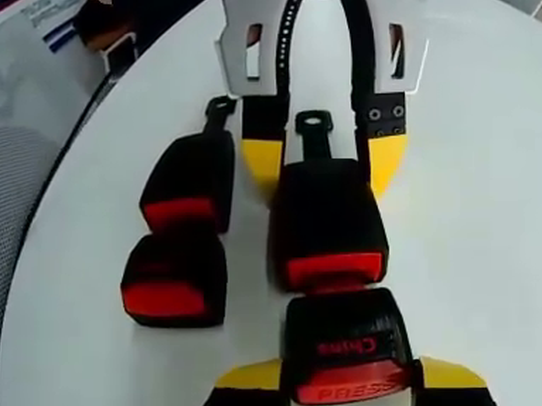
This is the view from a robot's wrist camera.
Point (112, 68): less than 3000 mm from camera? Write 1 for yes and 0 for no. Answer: 1
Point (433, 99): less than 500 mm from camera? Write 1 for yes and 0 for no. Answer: 1
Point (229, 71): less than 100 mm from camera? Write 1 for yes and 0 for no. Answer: 0
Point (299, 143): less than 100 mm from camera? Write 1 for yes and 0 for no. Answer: 0
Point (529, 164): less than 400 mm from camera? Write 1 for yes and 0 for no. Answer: 1
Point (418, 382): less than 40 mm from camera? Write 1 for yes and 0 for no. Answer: 0
